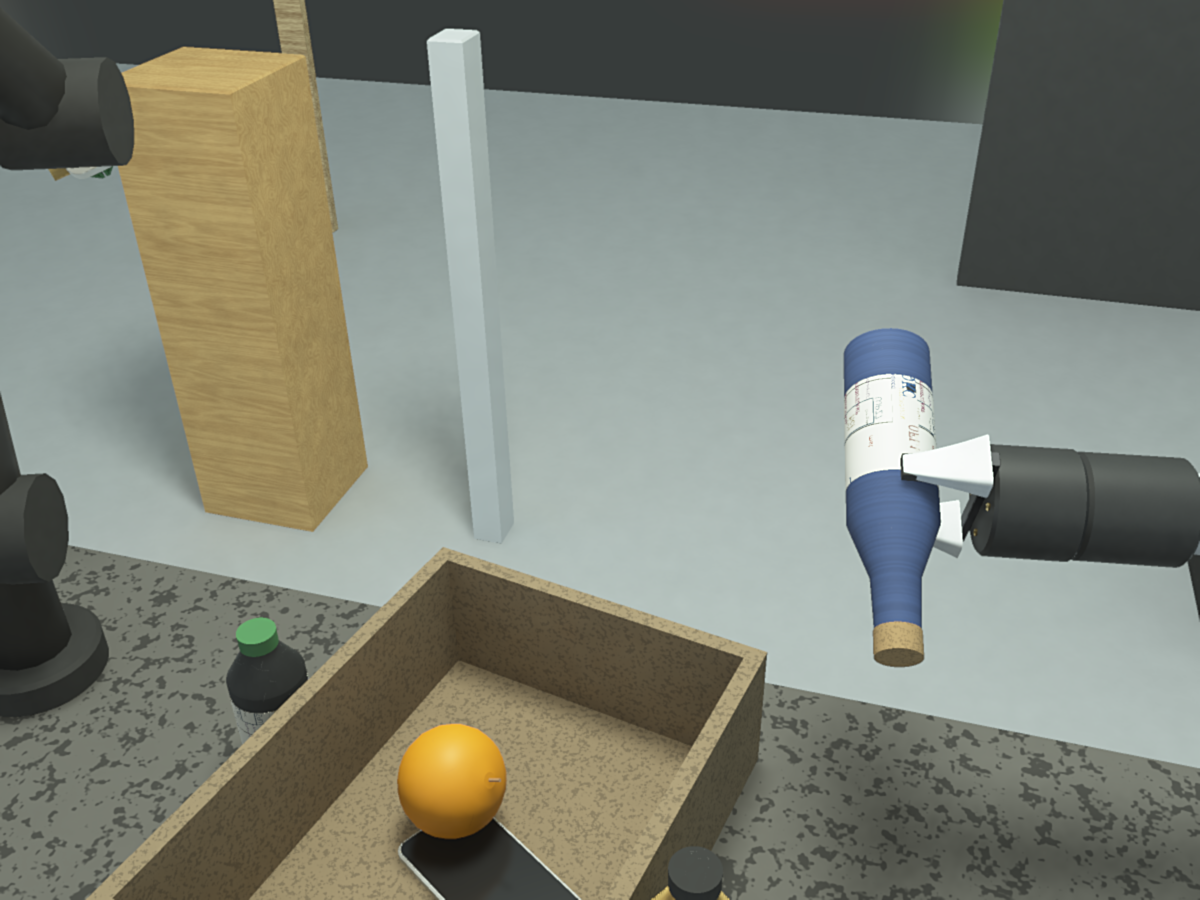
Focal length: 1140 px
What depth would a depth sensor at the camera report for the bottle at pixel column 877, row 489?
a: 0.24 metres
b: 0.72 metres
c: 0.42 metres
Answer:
b
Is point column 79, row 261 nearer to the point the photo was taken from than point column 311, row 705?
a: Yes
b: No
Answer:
b
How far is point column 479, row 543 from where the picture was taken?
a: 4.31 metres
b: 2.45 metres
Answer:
b
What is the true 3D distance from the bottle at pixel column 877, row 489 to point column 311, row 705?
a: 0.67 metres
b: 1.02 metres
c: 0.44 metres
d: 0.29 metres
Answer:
c
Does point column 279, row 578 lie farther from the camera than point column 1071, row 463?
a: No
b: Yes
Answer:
b
